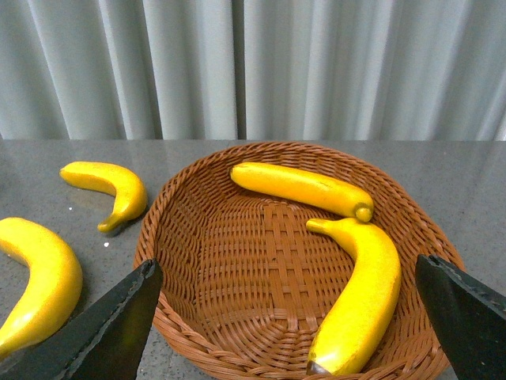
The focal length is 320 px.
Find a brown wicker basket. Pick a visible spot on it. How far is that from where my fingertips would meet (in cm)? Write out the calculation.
Where the fingertips would meet: pixel (278, 264), depth ~ 10.0 cm
Brown wicker basket: pixel (254, 281), depth ~ 29.6 cm
Forward = object depth - fingertip depth = 29.6 - 10.0 = 19.6 cm
Right of the fingertips ~ -0.7 cm
Down from the fingertips ~ 6.0 cm
Straight-line distance = sqrt(forward**2 + right**2 + down**2) = sqrt(19.6**2 + (-0.7)**2 + 6.0**2) = 20.5 cm
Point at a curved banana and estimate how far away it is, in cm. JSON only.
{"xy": [48, 301], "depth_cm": 24.7}
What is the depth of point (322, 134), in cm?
66.6
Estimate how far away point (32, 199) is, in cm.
44.6
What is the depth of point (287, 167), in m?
0.405
